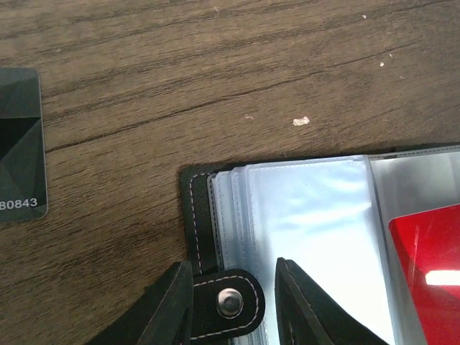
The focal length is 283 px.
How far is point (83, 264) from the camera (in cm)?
9.7
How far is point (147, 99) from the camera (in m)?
0.11
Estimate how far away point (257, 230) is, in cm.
10.4
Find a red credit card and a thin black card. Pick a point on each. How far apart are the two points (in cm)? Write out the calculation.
Red credit card: at (424, 266), depth ≈ 10.2 cm
Thin black card: at (18, 144), depth ≈ 9.6 cm
Offset in the image plane ≈ 15.1 cm
Depth offset = 10.2 - 9.6 = 0.6 cm
Distance = √(offset in the image plane² + depth offset²) = √(15.1² + 0.6²) = 15.1 cm
